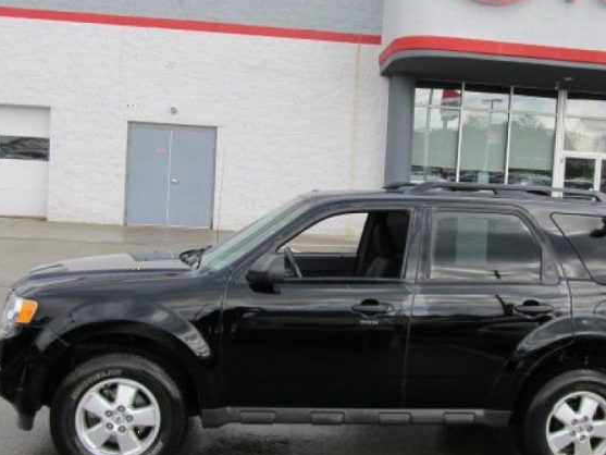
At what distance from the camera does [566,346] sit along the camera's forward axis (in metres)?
4.11

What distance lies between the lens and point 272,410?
4.11 metres

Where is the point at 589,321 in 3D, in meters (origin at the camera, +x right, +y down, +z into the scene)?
(1.71, 0.56, 4.12)

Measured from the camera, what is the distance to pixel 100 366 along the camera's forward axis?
399 cm

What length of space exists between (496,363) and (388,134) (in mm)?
12788

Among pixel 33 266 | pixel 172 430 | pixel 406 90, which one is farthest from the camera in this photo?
pixel 406 90

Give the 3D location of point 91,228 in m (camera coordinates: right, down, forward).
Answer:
(-4.82, 0.01, 16.40)

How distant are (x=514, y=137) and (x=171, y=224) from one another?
870cm

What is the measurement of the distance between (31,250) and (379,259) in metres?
9.92

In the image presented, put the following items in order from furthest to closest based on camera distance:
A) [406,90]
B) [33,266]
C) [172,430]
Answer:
[406,90] > [33,266] > [172,430]

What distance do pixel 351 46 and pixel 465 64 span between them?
3151mm

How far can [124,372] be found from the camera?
3.98 m

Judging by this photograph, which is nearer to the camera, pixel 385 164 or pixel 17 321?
pixel 17 321

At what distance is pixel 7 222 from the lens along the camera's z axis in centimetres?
1667

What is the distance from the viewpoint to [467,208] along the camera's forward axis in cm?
434

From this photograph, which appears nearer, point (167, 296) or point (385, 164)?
point (167, 296)

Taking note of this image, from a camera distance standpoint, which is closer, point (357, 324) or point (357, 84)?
point (357, 324)

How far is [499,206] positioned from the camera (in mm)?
4354

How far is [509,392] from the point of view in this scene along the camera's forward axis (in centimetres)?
412

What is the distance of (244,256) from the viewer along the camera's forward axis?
4.19 metres

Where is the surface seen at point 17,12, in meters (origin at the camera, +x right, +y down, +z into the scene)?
(-6.60, -4.99, 16.63)

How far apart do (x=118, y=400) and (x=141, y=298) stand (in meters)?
0.57

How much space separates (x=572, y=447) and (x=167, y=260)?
2.81 meters
